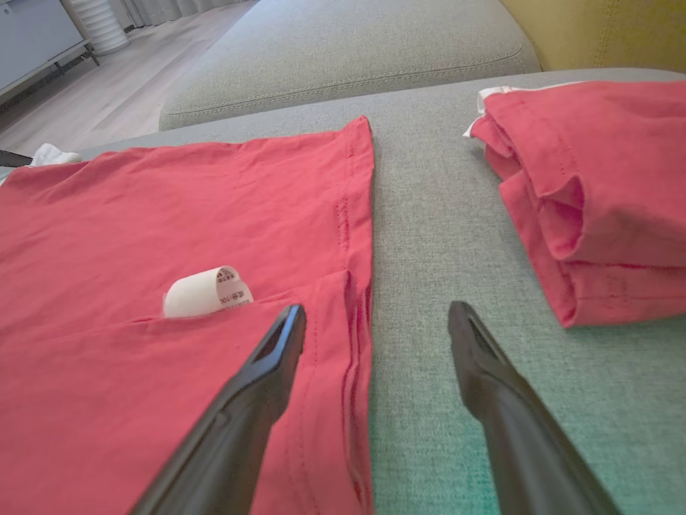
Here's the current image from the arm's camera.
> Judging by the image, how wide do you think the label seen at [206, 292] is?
1.7 centimetres
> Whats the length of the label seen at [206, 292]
3.5 centimetres
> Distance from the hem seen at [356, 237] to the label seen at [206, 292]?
6.8 centimetres
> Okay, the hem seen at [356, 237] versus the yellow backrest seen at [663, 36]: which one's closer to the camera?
the hem
